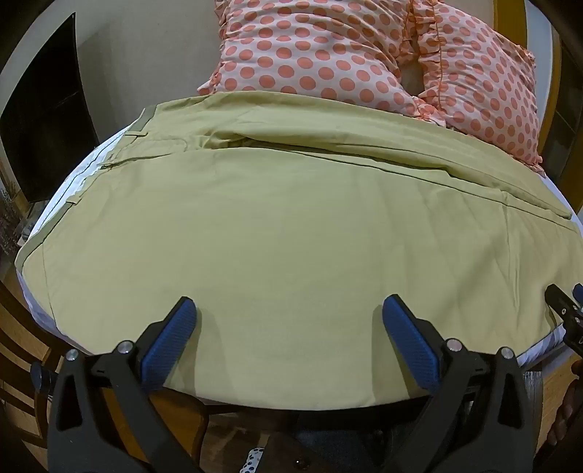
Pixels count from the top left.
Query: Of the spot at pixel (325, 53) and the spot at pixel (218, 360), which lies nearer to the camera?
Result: The spot at pixel (218, 360).
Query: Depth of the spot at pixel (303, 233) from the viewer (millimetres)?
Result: 155 millimeters.
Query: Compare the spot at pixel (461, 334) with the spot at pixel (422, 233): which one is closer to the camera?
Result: The spot at pixel (461, 334).
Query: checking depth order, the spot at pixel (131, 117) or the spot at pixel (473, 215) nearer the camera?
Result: The spot at pixel (473, 215).
